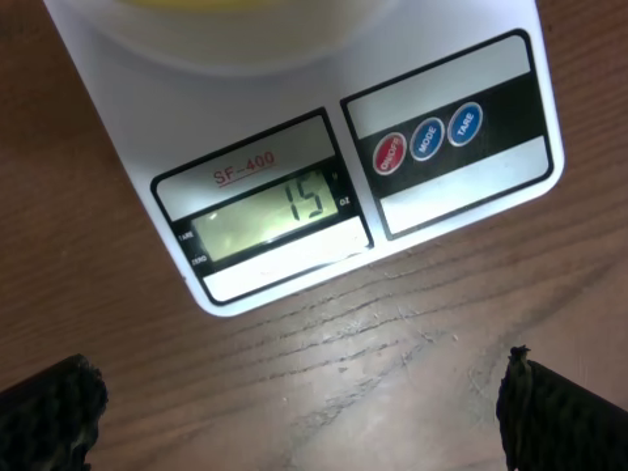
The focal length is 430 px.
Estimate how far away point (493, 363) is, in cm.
19.3
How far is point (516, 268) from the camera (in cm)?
18.4
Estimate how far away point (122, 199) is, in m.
0.173
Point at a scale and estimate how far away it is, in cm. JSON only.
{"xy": [298, 249], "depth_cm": 16.2}
